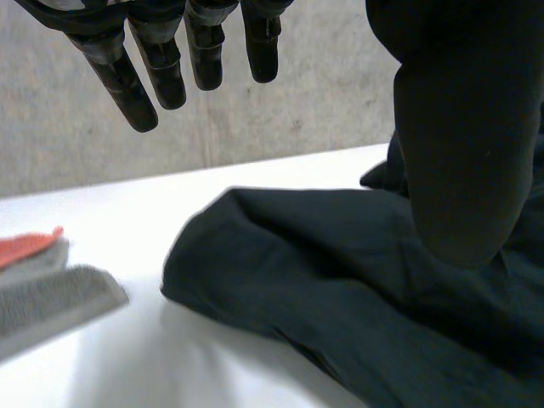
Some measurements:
how far away is the surface at (154, 225) from the camera in this shot
Answer: The distance from the camera to the surface at (154, 225) is 44 cm.
how far away is the surface at (138, 297) from the camera in this shot
Answer: The distance from the camera to the surface at (138, 297) is 30 cm.
how far away is the surface at (140, 317) from the camera in this shot
Answer: The distance from the camera to the surface at (140, 317) is 27 cm.
how far away is the surface at (124, 196) from the camera in this shot
Answer: The distance from the camera to the surface at (124, 196) is 56 cm.
how far away is the surface at (83, 197) from the camera in this shot
Answer: The distance from the camera to the surface at (83, 197) is 57 cm.
